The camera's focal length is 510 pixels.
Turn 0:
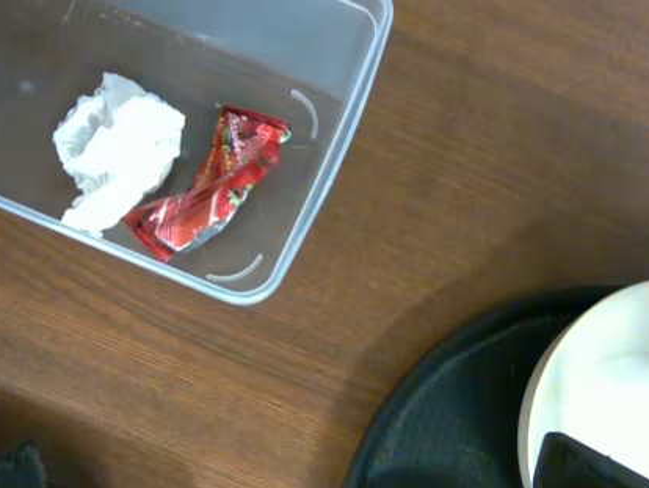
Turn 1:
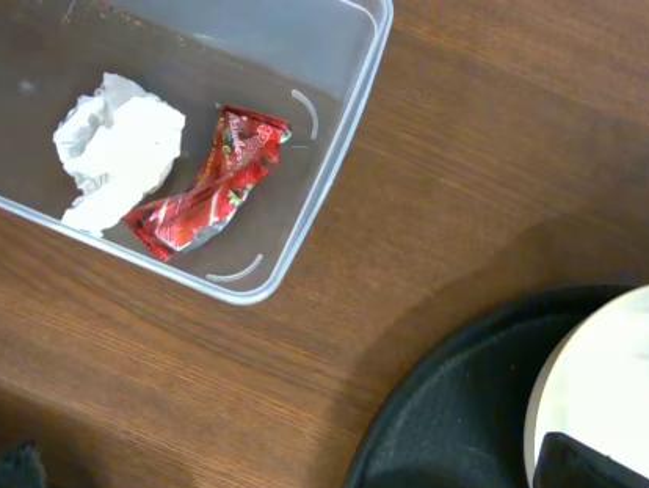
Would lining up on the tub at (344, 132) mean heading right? yes
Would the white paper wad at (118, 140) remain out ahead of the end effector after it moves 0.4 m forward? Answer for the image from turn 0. no
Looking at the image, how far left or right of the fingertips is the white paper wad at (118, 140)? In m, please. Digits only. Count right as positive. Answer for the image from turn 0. -0.107
